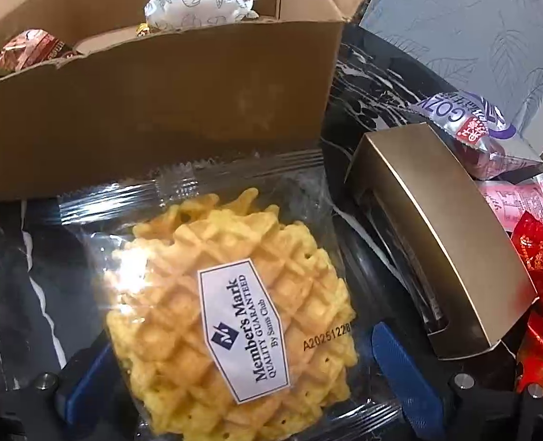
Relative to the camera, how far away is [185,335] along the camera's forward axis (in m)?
0.077

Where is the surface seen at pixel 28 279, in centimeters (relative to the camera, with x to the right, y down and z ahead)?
(-12.3, 2.9, 11.1)

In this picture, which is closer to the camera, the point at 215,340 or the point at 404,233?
the point at 215,340

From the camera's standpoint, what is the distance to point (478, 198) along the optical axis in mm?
107

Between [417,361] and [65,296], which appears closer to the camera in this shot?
[417,361]

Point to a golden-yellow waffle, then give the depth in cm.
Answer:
(229, 332), 7.8 cm

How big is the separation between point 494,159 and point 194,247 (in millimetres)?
184

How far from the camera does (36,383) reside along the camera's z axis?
55mm

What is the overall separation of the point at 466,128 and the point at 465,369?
0.118 m

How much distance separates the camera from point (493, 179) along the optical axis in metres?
0.162

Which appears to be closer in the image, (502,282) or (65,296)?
(502,282)

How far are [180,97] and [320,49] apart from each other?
0.048 m

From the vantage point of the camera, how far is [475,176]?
0.505 ft

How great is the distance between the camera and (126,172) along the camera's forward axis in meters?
0.122

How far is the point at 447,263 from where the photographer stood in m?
0.091

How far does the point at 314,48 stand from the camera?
8.0 centimetres

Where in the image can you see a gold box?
(440,235)

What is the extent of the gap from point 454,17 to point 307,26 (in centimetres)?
55.6

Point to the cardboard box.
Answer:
[137, 114]

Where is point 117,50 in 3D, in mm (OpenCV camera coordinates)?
(-43, -49, 66)
